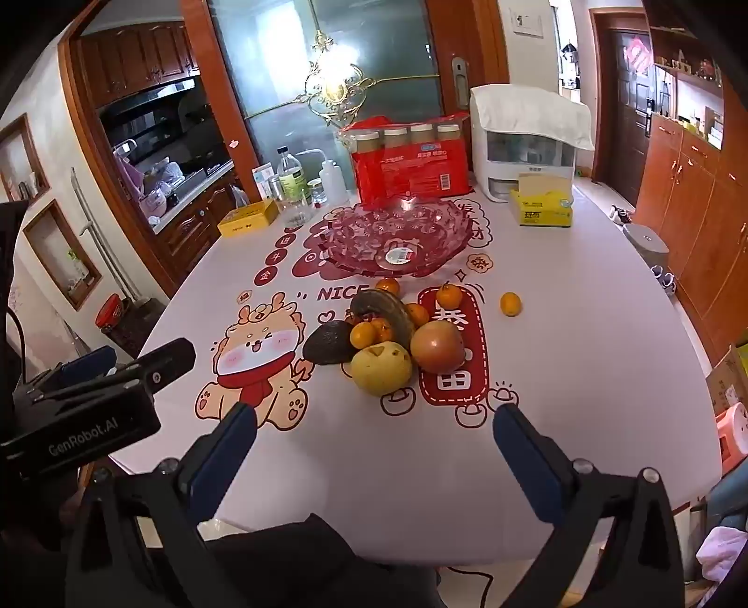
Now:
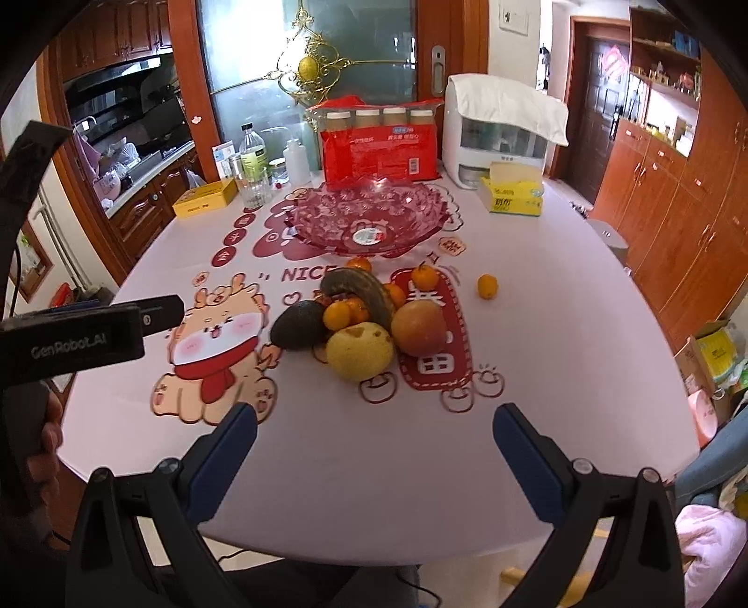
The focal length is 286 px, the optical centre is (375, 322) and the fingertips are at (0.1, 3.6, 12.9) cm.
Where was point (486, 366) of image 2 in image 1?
[502, 383]
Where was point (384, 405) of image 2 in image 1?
[403, 417]
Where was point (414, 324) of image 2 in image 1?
[431, 343]
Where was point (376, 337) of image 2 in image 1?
[394, 356]
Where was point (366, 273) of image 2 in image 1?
[390, 294]
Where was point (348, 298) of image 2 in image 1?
[376, 317]
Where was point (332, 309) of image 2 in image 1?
[358, 329]
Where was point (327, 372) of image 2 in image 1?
[352, 386]
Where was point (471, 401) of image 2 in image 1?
[485, 416]
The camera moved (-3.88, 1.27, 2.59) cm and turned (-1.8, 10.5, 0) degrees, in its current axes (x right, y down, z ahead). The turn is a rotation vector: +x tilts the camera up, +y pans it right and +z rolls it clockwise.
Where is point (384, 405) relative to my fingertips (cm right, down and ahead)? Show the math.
Same point in image 1: (403, 417)
Lens distortion: small
With the camera's turn undone = (403, 417) rotated by (1.8, -10.5, 0) degrees = (350, 407)
Parallax in x = 350 - 384 = -34 px
Pixels from centre = 350 - 375 = -25 px
Depth = (focal length * move right - pixels from centre * move ahead) / parallax = (286 * (-3.88) - (-25) * 2.59) / (-34) = (-1109.68 - (-64.75)) / (-34) = -1044.93 / (-34) = 30.7 cm
Right of the camera: about 1.1 cm
Down from the camera: about 9.1 cm
Offset = (right, down, depth) - fingertips = (1.1, 9.1, 30.7) - (0.1, 3.6, 12.9) = (1.0, 5.5, 17.8) cm
Is that point where the fingertips would close? no
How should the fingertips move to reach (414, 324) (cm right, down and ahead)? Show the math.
Same point in image 1: (431, 343)
Lens distortion: small
With the camera's turn undone = (431, 343) rotated by (1.8, -10.5, 0) degrees = (378, 334)
Parallax in x = 378 - 414 = -36 px
Pixels from centre = 378 - 375 = 3 px
Depth = (focal length * move right - pixels from centre * move ahead) / parallax = (286 * (-3.88) - 3 * 2.59) / (-36) = (-1109.68 - 7.77) / (-36) = -1117.45 / (-36) = 31.0 cm
Right of the camera = (x - centre x) * depth / focal length = (414 - 375) * 31.0 / 286 = 4.2 cm
Down from the camera = (y - centre y) * depth / focal length = (324 - 322) * 31.0 / 286 = 0.2 cm
Offset = (right, down, depth) - fingertips = (4.2, 0.2, 31.0) - (0.1, 3.6, 12.9) = (4.1, -3.4, 18.1) cm
Is that point where the fingertips would close? no
